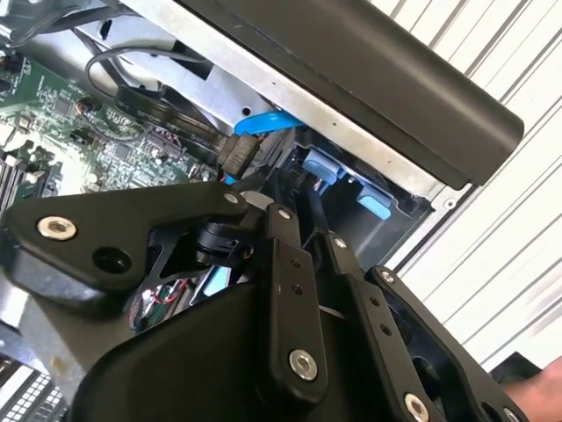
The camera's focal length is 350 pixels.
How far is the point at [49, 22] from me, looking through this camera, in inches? 6.8 in or so.
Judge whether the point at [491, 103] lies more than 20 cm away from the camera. no
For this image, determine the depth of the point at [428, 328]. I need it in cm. Looks like 10.1 cm.
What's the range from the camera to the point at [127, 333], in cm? 6.7 cm.
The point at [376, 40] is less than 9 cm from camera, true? no
